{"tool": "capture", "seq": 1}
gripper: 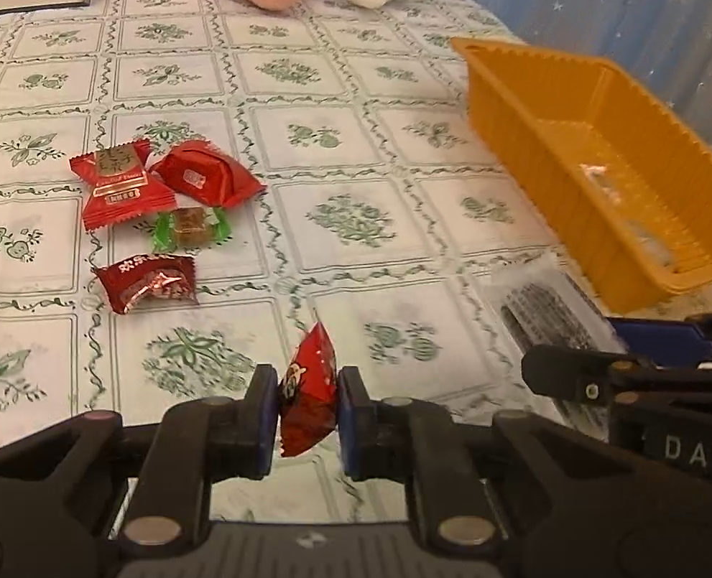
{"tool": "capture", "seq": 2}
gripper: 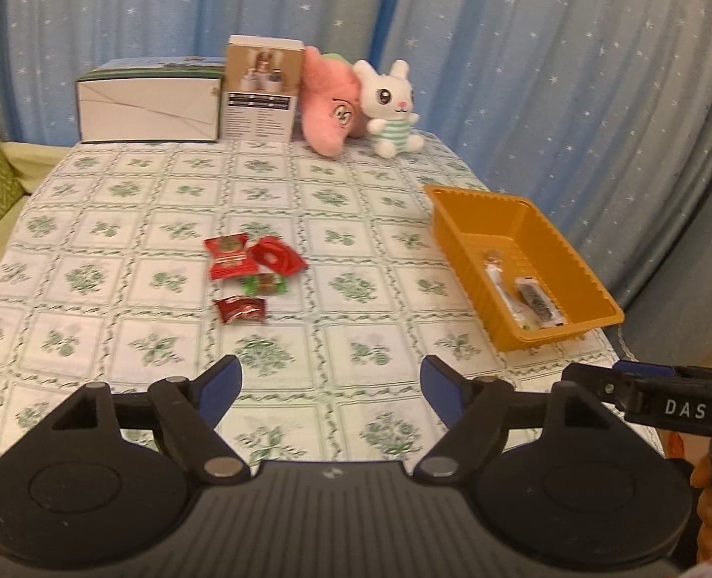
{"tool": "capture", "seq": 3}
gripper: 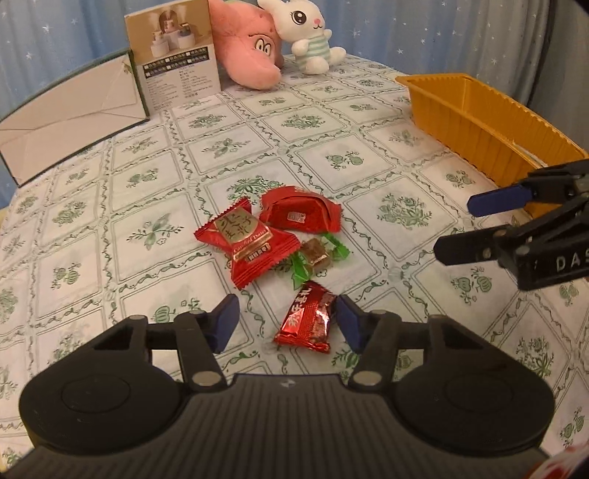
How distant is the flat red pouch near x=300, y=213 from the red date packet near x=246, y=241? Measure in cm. about 5.2 centimetres
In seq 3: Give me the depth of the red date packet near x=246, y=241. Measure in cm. about 17.5 centimetres
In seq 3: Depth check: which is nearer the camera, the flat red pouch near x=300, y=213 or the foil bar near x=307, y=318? the foil bar
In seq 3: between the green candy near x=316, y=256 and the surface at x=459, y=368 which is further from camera the green candy near x=316, y=256
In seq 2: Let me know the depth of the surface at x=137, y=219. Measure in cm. about 39.9 centimetres
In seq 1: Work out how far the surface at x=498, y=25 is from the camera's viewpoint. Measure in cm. about 62.2 centimetres
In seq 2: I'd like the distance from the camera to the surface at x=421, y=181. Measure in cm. about 63.5 centimetres
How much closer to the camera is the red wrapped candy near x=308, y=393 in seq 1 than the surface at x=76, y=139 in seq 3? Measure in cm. 18.0 centimetres
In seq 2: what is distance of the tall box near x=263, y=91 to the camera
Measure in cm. about 55.3 centimetres
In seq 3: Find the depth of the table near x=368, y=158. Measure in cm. about 27.6 centimetres
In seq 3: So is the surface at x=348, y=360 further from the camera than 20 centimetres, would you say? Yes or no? no
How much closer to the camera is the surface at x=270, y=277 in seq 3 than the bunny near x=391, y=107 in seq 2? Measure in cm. 41.6 centimetres
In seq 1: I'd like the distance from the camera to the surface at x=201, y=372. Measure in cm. about 23.5 centimetres
